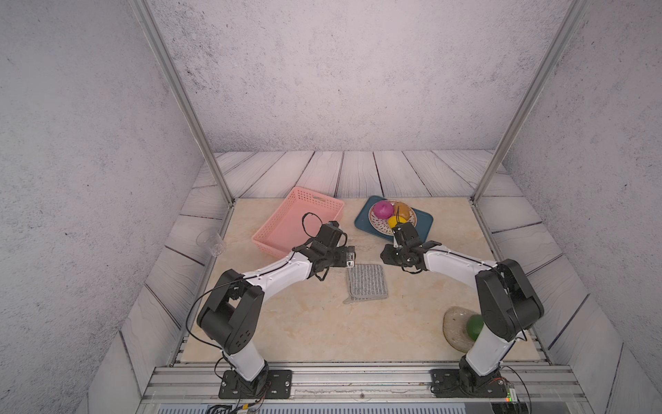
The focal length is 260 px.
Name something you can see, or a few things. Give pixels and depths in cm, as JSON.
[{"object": "teal rectangular tray", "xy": [362, 221], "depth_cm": 114.3}, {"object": "clear plastic cup", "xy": [211, 239], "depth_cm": 104.8}, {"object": "purple onion", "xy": [382, 209], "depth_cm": 110.9}]
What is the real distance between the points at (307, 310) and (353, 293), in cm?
17.1
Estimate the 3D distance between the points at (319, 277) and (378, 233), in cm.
41.3
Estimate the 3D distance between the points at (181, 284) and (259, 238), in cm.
30.4
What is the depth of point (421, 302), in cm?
91.7
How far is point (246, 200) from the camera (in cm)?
125.6
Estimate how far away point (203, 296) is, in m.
0.468
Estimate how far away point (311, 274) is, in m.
0.662
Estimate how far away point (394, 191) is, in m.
1.246
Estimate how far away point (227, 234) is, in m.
1.117
